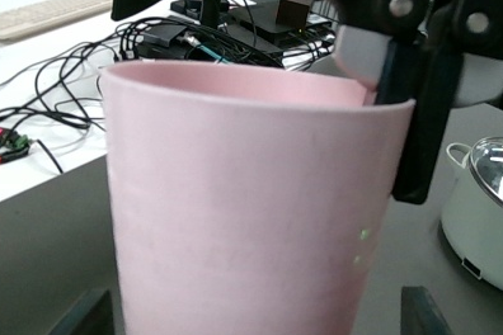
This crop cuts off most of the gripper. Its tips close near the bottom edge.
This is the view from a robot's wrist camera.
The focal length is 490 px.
### Distance of the pink cup seen at (x=250, y=173) from the gripper fingertips? A rough figure will do.
Roughly 8 cm

